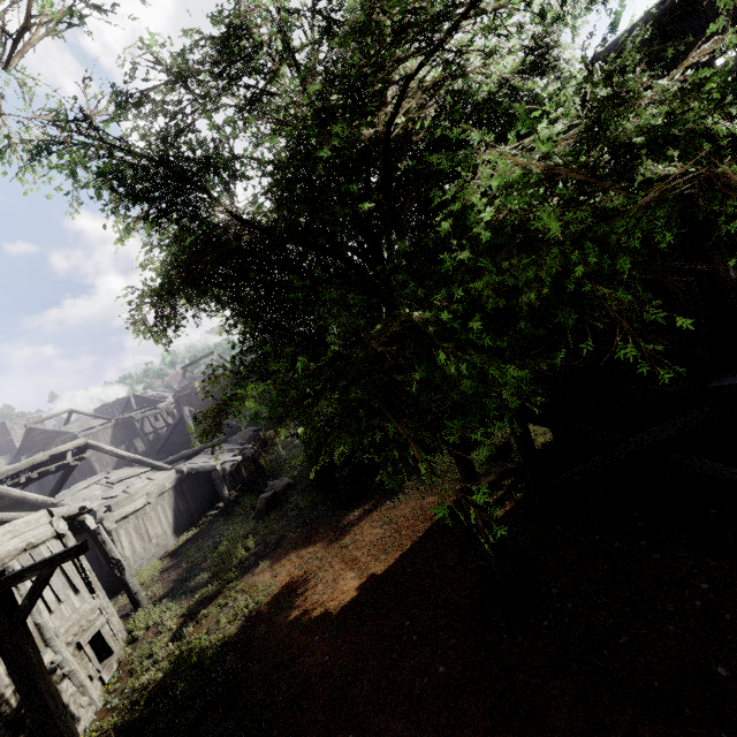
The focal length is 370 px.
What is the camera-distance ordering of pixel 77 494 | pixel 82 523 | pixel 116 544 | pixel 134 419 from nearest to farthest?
1. pixel 82 523
2. pixel 116 544
3. pixel 77 494
4. pixel 134 419

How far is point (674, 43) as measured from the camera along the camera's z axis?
5031mm

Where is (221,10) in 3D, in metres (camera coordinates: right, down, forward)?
(-1.83, -4.46, 4.59)

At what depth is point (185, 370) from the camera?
153ft

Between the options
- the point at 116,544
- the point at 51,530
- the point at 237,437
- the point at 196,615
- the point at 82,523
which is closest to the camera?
the point at 51,530

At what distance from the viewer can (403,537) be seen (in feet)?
37.1

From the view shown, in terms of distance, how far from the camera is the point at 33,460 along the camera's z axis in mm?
17750

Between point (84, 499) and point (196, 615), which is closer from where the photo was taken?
point (196, 615)

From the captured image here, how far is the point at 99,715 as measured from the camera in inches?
350

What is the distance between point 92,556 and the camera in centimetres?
1547

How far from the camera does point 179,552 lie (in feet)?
55.2

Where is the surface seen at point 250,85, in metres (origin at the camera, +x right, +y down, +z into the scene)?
(-1.66, -3.99, 5.20)

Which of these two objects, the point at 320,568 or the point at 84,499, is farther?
the point at 84,499

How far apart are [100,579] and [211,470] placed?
20.7ft

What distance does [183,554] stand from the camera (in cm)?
1658

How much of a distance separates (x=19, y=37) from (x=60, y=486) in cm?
2437

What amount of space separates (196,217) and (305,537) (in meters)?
12.2

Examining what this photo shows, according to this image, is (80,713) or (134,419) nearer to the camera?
(80,713)

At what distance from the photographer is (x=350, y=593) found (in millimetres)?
9727

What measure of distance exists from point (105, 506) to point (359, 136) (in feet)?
60.6

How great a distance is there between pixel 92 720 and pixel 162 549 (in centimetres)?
939

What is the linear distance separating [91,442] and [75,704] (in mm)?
15015

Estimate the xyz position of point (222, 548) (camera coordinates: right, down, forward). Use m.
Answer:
(-5.68, 7.02, 14.36)
